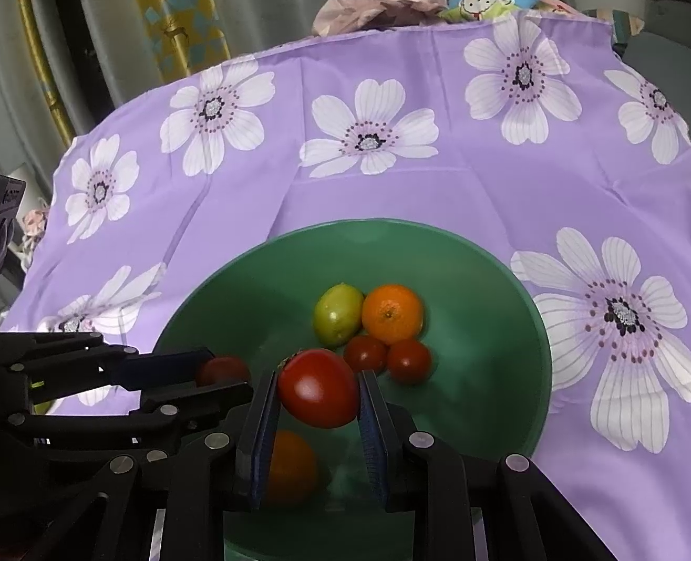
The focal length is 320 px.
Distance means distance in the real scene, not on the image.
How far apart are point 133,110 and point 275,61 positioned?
33.3 cm

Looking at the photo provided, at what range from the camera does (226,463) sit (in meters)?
0.07

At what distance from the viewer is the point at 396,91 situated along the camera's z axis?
19.40 inches

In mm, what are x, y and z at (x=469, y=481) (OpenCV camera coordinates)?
(31, 48, 63)

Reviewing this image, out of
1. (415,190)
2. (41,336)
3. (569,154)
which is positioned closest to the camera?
(41,336)

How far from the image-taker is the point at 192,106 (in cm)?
51.5

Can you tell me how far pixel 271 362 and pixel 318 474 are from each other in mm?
92

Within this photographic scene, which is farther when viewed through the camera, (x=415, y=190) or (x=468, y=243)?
(x=415, y=190)

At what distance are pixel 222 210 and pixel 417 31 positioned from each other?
1.473 feet

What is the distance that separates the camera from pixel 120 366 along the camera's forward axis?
121 mm

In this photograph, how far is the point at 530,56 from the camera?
38.4 cm

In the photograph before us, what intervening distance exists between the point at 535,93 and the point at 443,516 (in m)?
0.61

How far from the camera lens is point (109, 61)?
0.65m

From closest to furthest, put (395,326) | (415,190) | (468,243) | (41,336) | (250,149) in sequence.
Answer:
(41,336)
(468,243)
(395,326)
(415,190)
(250,149)

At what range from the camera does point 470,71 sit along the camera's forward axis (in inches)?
17.75

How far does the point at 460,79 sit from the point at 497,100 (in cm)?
7.4

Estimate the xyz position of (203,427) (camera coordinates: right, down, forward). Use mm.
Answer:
(-58, 61, 115)

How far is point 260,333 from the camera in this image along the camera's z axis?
232 millimetres

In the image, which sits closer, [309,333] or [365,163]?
[309,333]

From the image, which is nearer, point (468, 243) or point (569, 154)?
point (468, 243)

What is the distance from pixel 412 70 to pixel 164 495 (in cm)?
60.8

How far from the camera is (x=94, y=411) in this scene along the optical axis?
8.63 inches

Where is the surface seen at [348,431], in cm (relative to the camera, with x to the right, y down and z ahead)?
(0.3, 9.3, 18.5)
